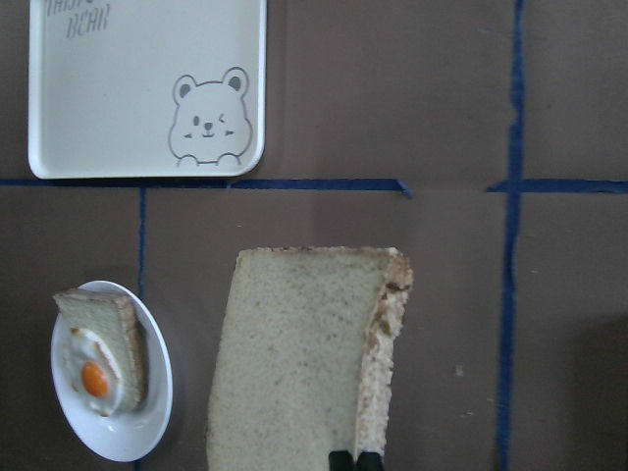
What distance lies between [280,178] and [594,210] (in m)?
0.259

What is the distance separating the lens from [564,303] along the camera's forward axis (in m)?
0.323

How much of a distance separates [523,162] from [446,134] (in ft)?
0.201

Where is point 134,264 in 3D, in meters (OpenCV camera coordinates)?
(-0.209, 0.035, 0.526)

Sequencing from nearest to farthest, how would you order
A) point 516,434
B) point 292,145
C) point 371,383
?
1. point 371,383
2. point 516,434
3. point 292,145

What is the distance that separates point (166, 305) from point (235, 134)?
204 millimetres

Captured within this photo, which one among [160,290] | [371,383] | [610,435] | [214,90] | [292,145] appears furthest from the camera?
[160,290]

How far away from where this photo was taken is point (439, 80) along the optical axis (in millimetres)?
364

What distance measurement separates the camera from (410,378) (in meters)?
0.376

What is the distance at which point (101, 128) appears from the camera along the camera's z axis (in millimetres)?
554

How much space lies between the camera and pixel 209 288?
0.474 metres

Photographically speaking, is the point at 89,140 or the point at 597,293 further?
the point at 89,140

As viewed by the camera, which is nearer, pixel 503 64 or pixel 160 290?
pixel 503 64

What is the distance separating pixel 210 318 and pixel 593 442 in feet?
1.138

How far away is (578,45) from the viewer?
31.8 cm

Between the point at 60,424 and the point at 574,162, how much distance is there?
65.6 cm

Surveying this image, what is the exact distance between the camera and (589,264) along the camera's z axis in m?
0.318

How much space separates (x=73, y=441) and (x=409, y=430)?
17.73 inches

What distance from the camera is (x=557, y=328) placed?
32.5 cm

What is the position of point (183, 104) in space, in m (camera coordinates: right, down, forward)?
(-0.142, -0.140, 0.490)

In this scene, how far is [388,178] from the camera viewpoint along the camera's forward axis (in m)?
0.384

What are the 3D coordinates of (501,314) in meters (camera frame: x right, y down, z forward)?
(0.141, 0.061, 0.342)
